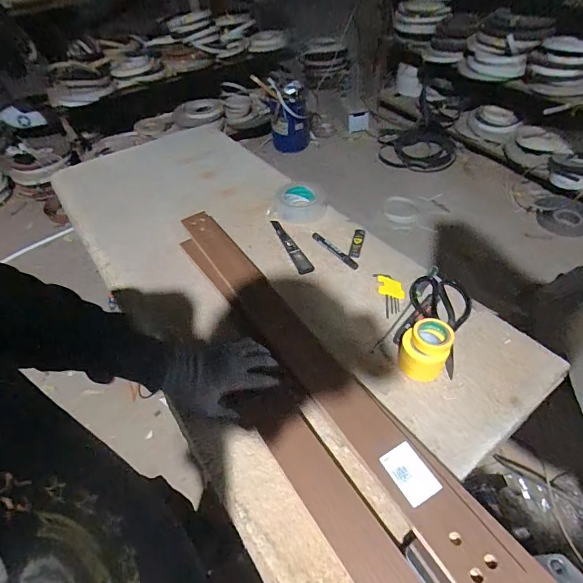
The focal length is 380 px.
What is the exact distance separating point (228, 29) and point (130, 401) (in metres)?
2.00

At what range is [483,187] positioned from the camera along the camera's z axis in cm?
233.9

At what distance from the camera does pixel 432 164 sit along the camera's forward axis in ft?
8.22

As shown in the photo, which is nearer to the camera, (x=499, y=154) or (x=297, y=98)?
(x=499, y=154)

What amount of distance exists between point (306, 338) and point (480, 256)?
187.8 centimetres

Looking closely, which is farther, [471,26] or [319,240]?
[471,26]

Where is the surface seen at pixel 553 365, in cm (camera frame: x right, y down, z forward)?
(38.6, 11.0, 55.3)

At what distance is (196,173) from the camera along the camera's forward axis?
1004 millimetres

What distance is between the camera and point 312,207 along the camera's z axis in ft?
2.79

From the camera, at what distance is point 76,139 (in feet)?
7.79

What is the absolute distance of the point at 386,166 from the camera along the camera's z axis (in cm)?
271.2

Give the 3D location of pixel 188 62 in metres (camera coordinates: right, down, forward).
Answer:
(-0.605, -1.346, 2.206)

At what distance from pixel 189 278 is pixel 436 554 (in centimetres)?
57.7

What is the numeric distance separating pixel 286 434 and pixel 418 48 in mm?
2691

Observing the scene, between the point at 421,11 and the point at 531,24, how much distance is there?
64.4 cm

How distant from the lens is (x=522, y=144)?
2.23 meters

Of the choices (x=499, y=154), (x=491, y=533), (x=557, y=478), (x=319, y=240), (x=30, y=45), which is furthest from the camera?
(x=499, y=154)

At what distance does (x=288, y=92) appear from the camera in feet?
7.87

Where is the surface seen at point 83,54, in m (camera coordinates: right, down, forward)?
(-1.158, -1.323, 2.094)

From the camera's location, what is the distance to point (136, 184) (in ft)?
3.38

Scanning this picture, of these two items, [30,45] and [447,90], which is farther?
[447,90]

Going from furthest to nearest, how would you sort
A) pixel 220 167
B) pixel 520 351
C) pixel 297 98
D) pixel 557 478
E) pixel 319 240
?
pixel 297 98, pixel 557 478, pixel 220 167, pixel 319 240, pixel 520 351

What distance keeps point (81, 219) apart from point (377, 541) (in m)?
1.17
